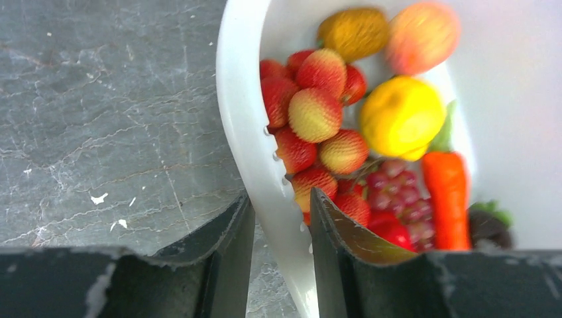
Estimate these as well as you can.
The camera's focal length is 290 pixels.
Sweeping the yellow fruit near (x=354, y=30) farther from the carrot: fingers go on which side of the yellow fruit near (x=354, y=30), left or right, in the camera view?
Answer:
right
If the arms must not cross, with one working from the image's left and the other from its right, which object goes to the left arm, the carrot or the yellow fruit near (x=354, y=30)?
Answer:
the yellow fruit
